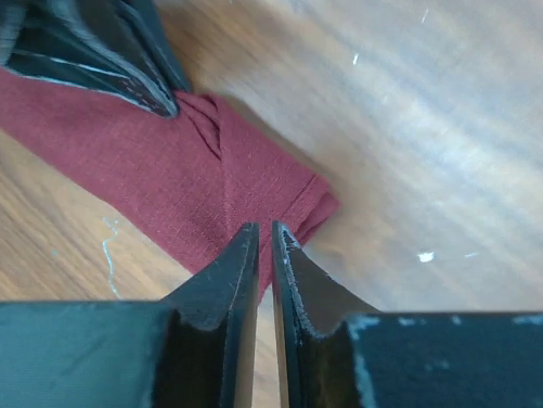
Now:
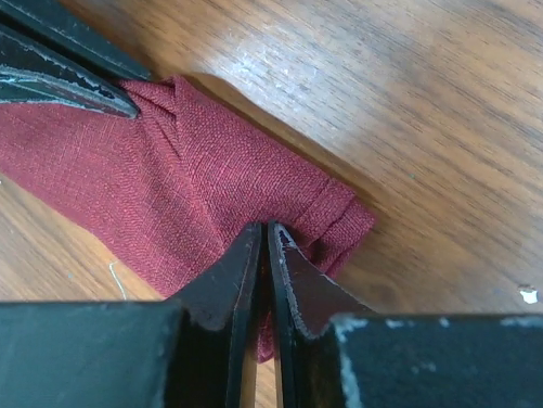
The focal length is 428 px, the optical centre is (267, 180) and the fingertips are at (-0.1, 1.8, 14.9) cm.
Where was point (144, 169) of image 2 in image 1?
[176, 157]
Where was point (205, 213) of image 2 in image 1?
[220, 194]
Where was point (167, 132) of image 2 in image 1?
[203, 132]
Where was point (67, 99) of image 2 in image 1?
[129, 94]
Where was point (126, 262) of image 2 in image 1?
[145, 226]
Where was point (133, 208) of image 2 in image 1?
[164, 185]
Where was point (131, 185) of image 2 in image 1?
[163, 167]
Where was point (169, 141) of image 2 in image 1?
[204, 138]
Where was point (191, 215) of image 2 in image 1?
[208, 194]
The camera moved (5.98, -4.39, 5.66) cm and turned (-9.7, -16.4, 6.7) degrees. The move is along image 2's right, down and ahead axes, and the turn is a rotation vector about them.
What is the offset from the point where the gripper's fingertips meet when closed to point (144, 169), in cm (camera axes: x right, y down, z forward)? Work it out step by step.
Match in image 1: (176, 157)
Lens distortion: small
Corrected for the turn = (176, 157) rotated by (9.7, 16.4, -6.7) degrees = (293, 88)
Disparity in x = 293 - 144 = 149 px
Pixels from centre = 293 - 267 = 26 px
Depth = (focal length * move right - pixels from centre * move ahead) / disparity = (428 * 5.98 - 26 * 5.66) / 149 = (2559.44 - 147.16) / 149 = 2412.28 / 149 = 16.2 cm
Right of the camera = (x - centre x) * depth / focal length = (144 - 267) * 16.2 / 428 = -4.7 cm
Down from the camera = (y - centre y) * depth / focal length = (169 - 180) * 16.2 / 428 = -0.4 cm
Offset = (right, down, depth) - fingertips = (-4.7, -0.4, 16.2) - (-0.1, 1.8, 14.9) = (-4.6, -2.2, 1.3) cm
Would the fingertips close on that exact spot? no
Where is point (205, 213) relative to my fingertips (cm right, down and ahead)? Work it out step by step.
Match in image 1: (220, 194)
Lens distortion: small
Corrected for the turn = (220, 194) rotated by (9.7, 16.4, -6.7) degrees = (341, 119)
Disparity in x = 341 - 205 = 136 px
Pixels from centre = 341 - 267 = 74 px
Depth = (focal length * move right - pixels from centre * move ahead) / disparity = (428 * 5.98 - 74 * 5.66) / 136 = (2559.44 - 418.84) / 136 = 2140.6 / 136 = 15.7 cm
Right of the camera = (x - centre x) * depth / focal length = (205 - 267) * 15.7 / 428 = -2.3 cm
Down from the camera = (y - centre y) * depth / focal length = (213 - 180) * 15.7 / 428 = 1.2 cm
Offset = (right, down, depth) - fingertips = (-2.3, 1.2, 15.7) - (-0.1, 1.8, 14.9) = (-2.2, -0.6, 0.8) cm
Would the fingertips close on that exact spot? maybe
